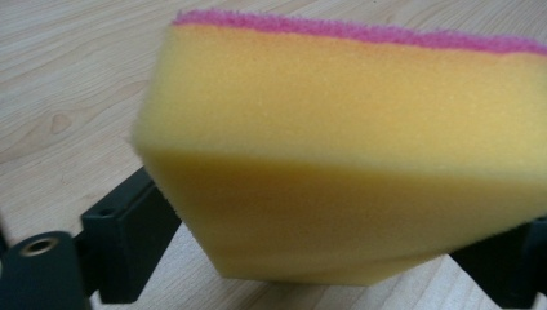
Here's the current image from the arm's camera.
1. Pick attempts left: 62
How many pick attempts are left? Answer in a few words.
62 pick attempts
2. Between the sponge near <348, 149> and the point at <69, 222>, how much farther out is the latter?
10.1 cm
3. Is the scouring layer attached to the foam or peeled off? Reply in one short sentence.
It is attached to the foam.
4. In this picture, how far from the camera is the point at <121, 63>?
19.3 cm
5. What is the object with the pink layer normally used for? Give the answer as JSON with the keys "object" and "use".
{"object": "sponge", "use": "washing dishes and scrubbing surfaces"}
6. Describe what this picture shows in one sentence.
A yellow sponge with a pink scouring layer is seen up close between black gripper parts, above a light wood-grain surface.
